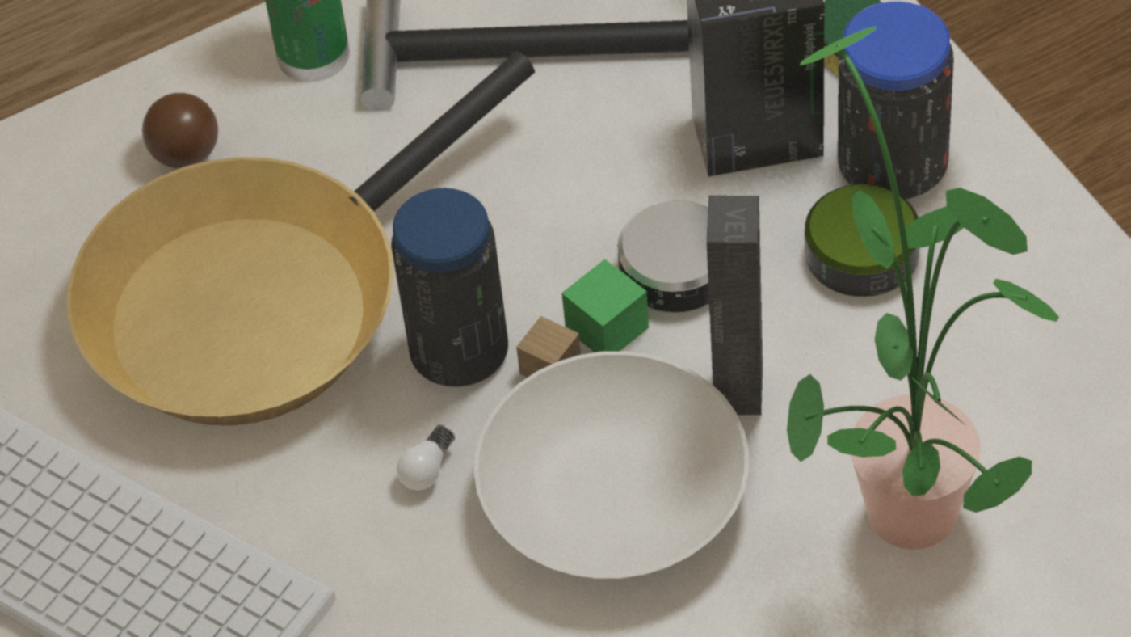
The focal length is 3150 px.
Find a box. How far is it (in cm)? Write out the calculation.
Pixel: (735, 300)
Opposite edges: (709, 306), (761, 304)
Span in the image = sqrt((761 - 709)**2 + (306 - 304)**2) = 52 px
Actual span ~ 3.5 cm
Distance = focal length * actual span / span in the image = 3150 * 3.5 / 52 = 212.0 cm
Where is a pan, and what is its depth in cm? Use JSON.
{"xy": [249, 276], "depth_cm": 235.3}
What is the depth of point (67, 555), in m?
2.195
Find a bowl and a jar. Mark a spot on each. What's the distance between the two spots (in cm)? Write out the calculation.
Bowl: at (611, 465), depth ~ 222.8 cm
Jar: at (449, 287), depth ~ 218.3 cm
Offset in the image plane ~ 16.9 cm
Depth offset = 222.8 - 218.3 = 4.5 cm
Distance = sqrt(offset in the image plane**2 + depth offset**2) = sqrt(16.9**2 + 4.5**2) = 17.5 cm
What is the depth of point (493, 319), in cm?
223.8
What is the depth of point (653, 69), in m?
2.457
